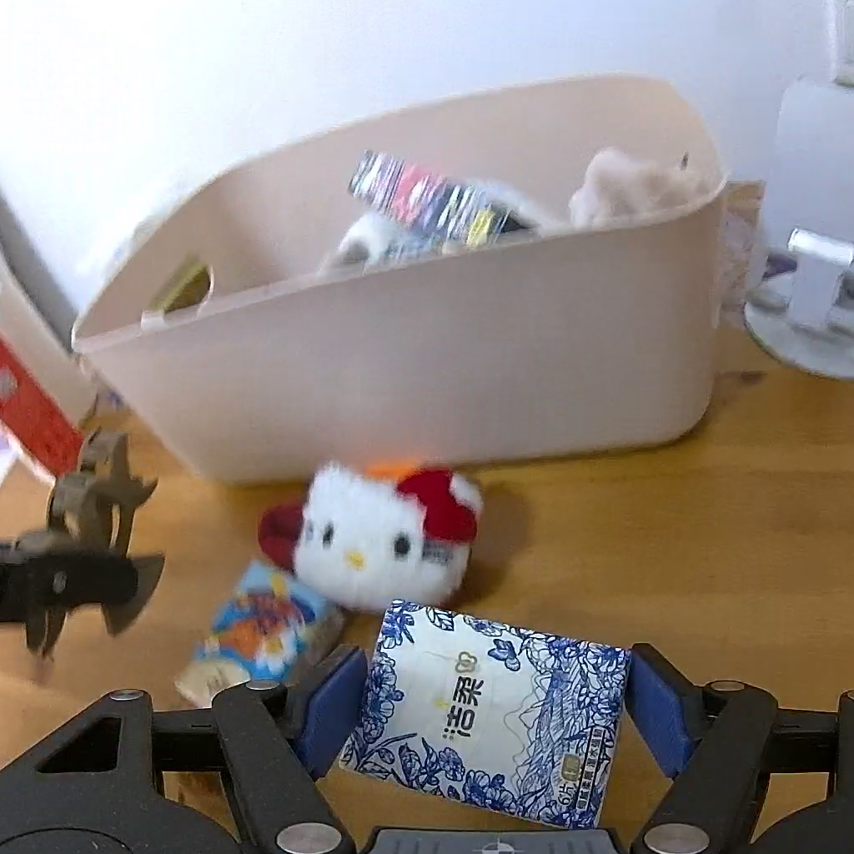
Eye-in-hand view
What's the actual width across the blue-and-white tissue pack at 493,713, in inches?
2.0 in

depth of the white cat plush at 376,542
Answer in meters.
0.173 m

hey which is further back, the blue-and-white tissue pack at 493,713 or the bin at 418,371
the bin

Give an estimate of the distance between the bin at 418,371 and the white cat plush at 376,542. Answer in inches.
2.1 in

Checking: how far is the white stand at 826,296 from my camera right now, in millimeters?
193 mm

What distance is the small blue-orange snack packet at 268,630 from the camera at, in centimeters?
18.0 cm

